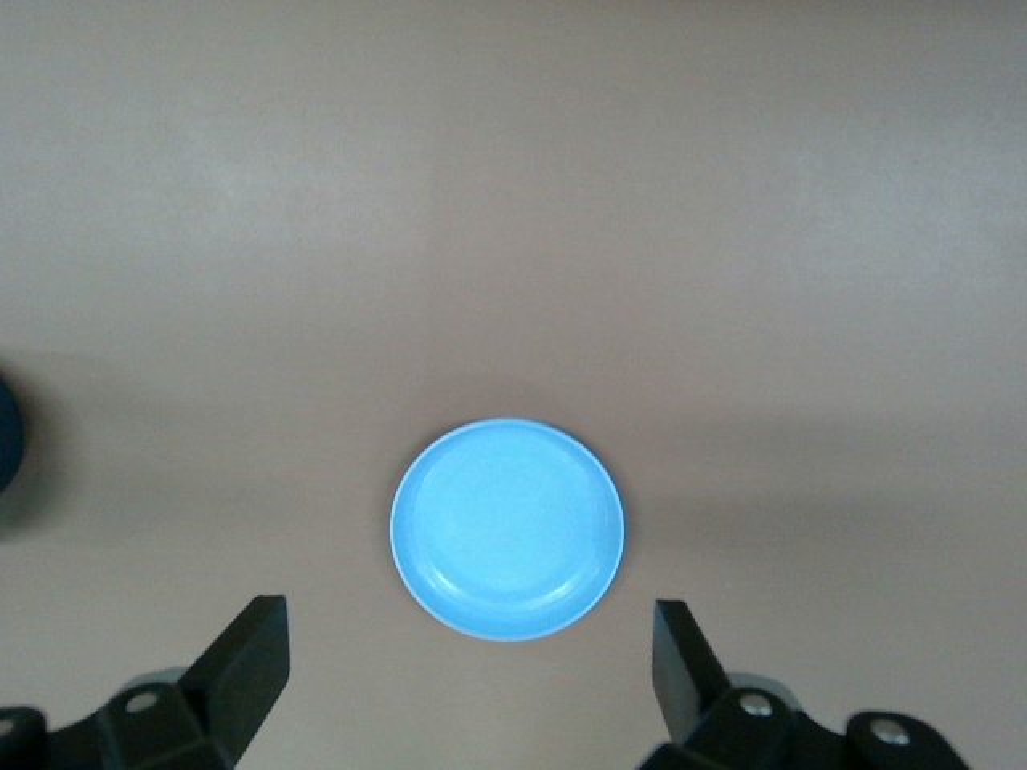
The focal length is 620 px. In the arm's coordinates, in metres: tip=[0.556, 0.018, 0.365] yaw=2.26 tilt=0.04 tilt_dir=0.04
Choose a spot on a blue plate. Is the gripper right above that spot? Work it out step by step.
Blue plate: at (507, 514)
Spot straight below the gripper: (510, 394)
Error right in the picture ≈ -0.003 m
Error up in the picture ≈ -0.103 m
Picture right, in the arm's axes = (cos(yaw), sin(yaw)) = (cos(2.26), sin(2.26)) = (-0.636, 0.772)
Picture up, in the arm's axes = (-sin(yaw), cos(yaw)) = (-0.772, -0.636)
Move = error right × picture right + error up × picture up = -0.003 × (-0.636, 0.772) + (-0.103) × (-0.772, -0.636) = (0.081, 0.063) m
Goal = tip + move = (0.556, 0.018) + (0.081, 0.063) = (0.637, 0.081) m
Distance to move = √(0.081² + 0.063²) = 0.103 m
Lined up (within 0.02 m)? 0.103 ≥ 0.02, so no
